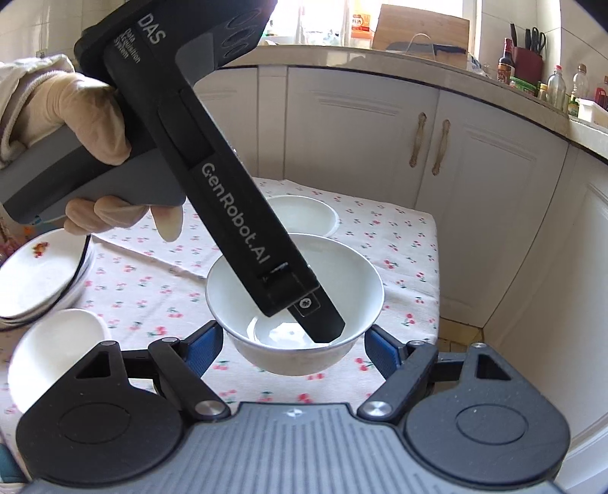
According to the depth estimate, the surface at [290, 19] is 89.8 cm from the camera.
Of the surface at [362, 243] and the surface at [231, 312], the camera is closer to the surface at [231, 312].
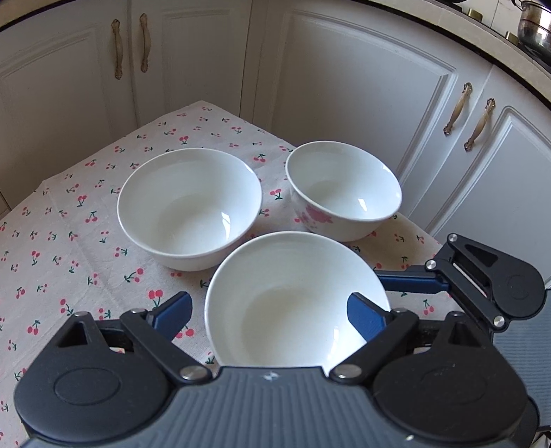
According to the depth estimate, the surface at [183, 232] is 21.8 cm from the camera.
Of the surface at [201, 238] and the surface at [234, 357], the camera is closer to the surface at [234, 357].
